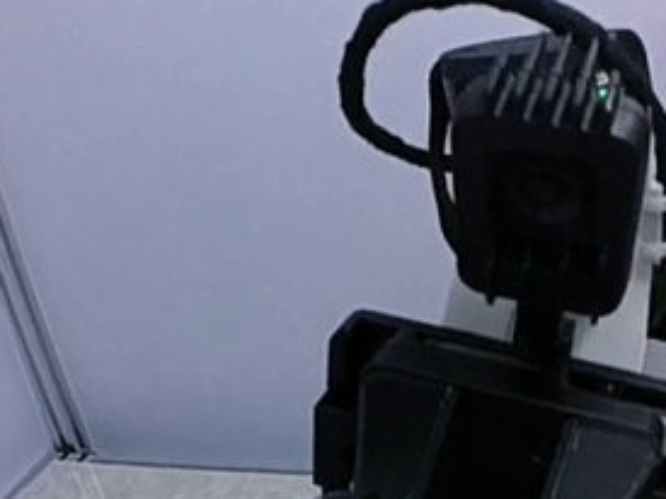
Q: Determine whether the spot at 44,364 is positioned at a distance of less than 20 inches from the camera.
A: Nope
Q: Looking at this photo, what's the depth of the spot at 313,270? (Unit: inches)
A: 31.0 inches
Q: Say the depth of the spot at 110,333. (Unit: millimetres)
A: 910 millimetres
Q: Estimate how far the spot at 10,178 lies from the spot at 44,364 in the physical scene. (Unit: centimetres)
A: 22.2 centimetres
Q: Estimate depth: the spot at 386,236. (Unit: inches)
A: 29.5 inches
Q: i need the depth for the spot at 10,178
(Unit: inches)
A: 34.8 inches
